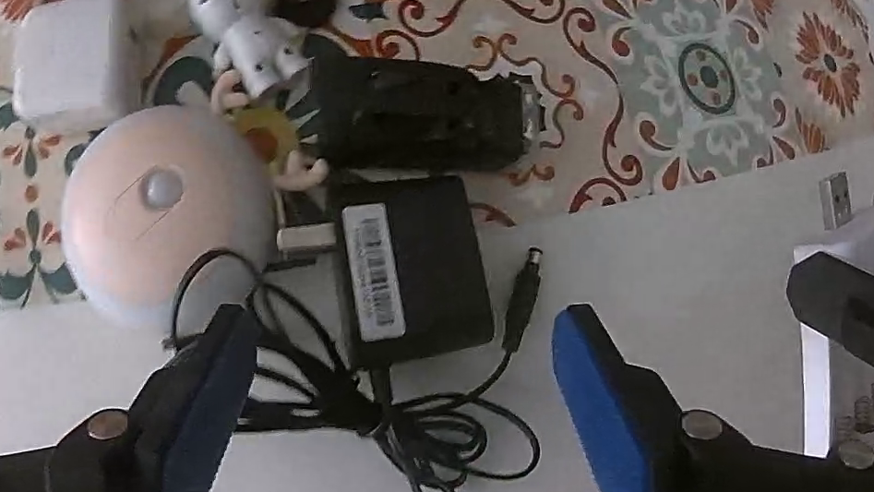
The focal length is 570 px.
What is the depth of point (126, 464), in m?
0.065
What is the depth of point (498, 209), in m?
0.192
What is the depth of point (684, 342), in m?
0.184
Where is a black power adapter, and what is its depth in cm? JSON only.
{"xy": [407, 257], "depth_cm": 15.5}
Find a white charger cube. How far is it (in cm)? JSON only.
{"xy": [74, 48], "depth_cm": 16.5}
